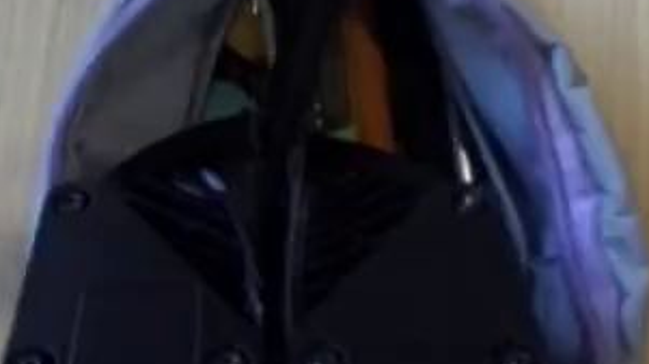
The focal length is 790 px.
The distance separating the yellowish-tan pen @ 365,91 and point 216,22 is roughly 4.8 cm.
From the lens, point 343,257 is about 14.8 cm away.
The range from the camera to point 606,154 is 20.3 cm.
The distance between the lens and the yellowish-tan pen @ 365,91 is 21.3 cm.
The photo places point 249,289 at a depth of 14.0 cm.
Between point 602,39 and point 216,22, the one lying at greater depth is point 602,39.
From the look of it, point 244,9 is 19.1 cm from the camera.
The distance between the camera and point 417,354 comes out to 13.1 cm.
